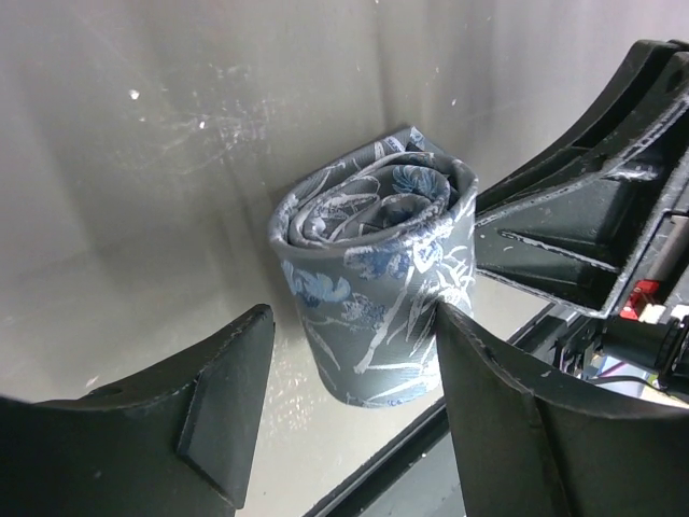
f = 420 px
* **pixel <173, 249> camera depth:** 14.4 centimeters.
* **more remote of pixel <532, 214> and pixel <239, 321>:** Pixel <532, 214>.
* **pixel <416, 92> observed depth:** 19.4 centimeters.
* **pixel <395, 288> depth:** 12.9 centimeters.
